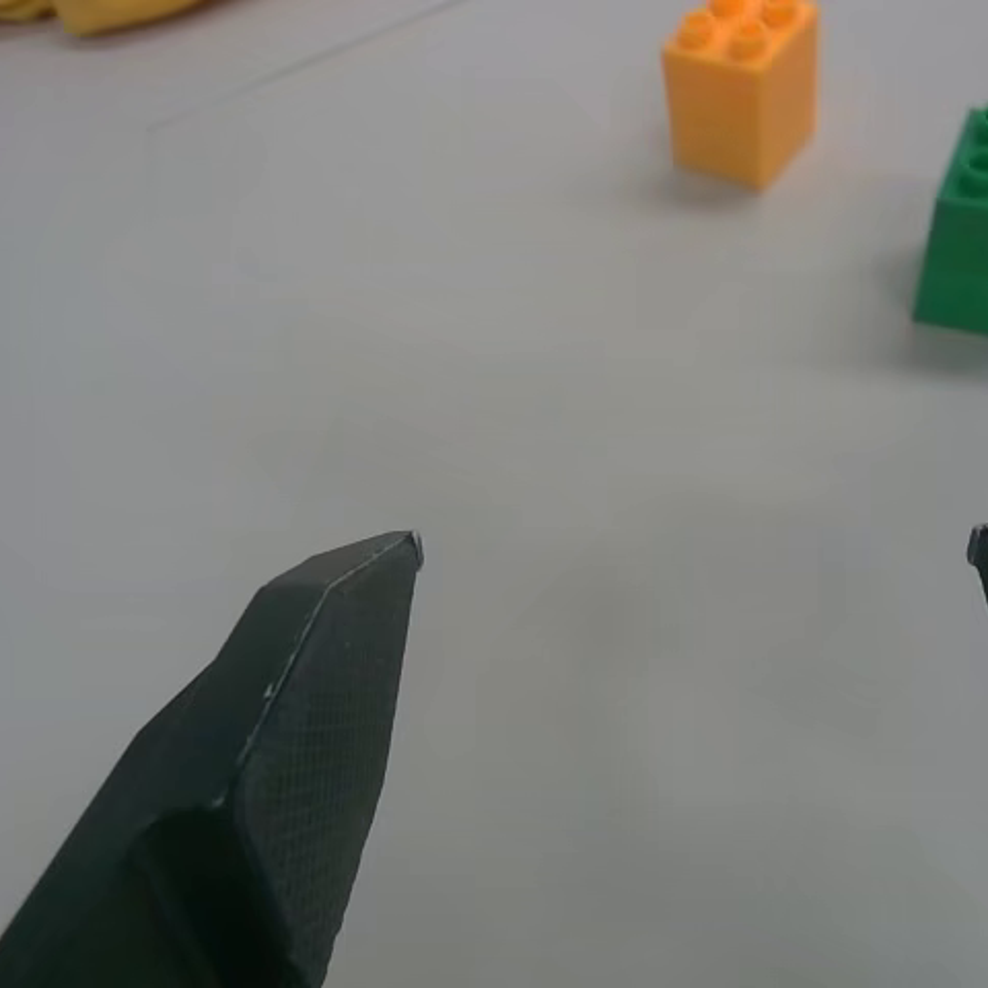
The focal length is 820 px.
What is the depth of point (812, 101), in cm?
23.6
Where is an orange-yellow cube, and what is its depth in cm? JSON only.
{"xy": [742, 56], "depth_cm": 21.3}
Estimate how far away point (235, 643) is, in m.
0.07
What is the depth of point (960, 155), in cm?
17.7
